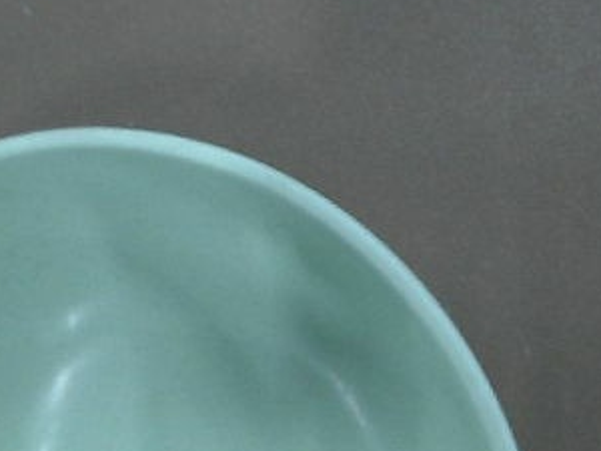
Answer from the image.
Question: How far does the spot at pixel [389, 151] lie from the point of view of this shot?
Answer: 7 in.

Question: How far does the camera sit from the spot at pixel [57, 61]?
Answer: 8 in.

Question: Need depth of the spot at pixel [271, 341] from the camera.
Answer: 7 in.

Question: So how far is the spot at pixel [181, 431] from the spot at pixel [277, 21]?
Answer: 3 in.

